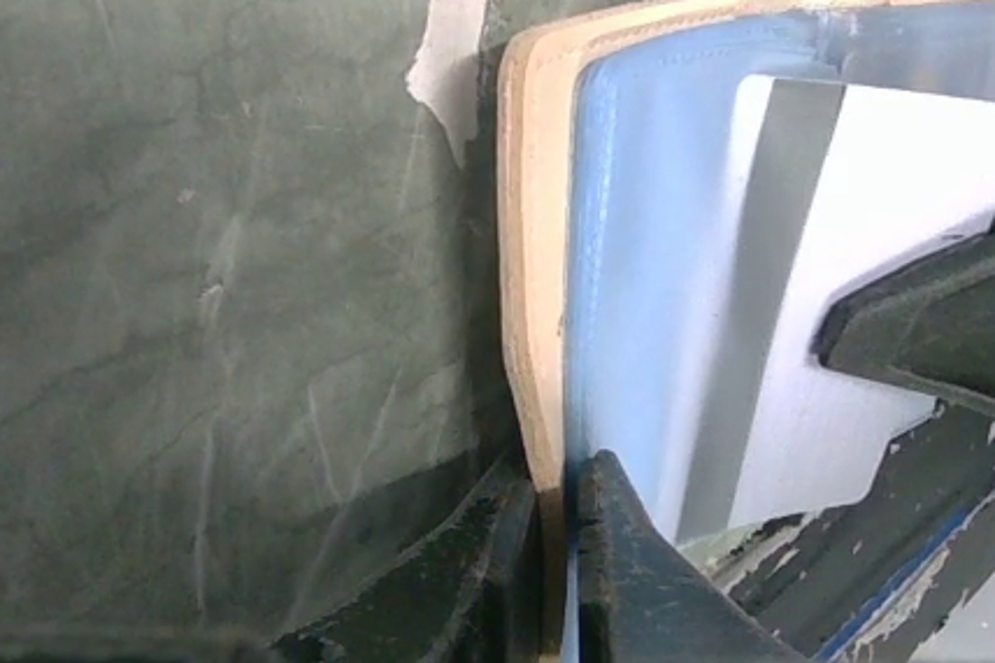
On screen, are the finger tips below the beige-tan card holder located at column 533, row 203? yes
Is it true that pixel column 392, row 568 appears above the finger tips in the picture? no
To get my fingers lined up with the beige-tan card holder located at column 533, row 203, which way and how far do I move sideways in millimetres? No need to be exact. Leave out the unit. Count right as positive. -3
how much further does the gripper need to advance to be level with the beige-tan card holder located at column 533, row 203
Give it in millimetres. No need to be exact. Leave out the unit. 13
